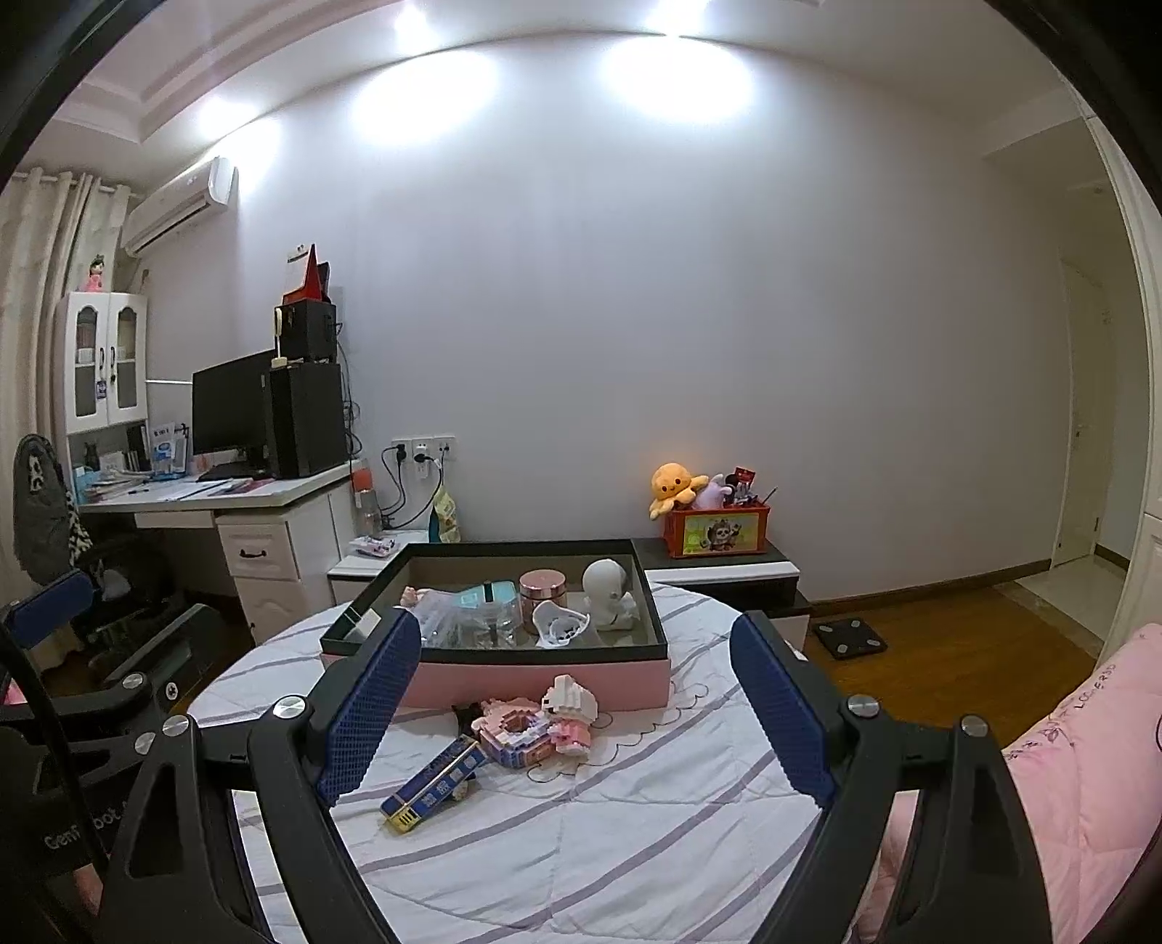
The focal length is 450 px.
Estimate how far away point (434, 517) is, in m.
1.36
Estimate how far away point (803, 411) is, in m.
1.45
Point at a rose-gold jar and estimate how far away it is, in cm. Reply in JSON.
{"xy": [538, 584], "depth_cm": 40.9}
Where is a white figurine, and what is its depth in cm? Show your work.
Location: (611, 604)
Opposite edges: (594, 561), (617, 629)
Span in pixels = sqrt((617 - 594)**2 + (629 - 561)**2) = 72 px
True span ~ 6.9 cm
Distance from the camera = focal length * true span / span in pixels = 450 * 6.9 / 72 = 43.1 cm
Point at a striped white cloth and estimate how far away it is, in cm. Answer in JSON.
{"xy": [680, 833], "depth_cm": 19.2}
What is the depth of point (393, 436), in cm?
149.6
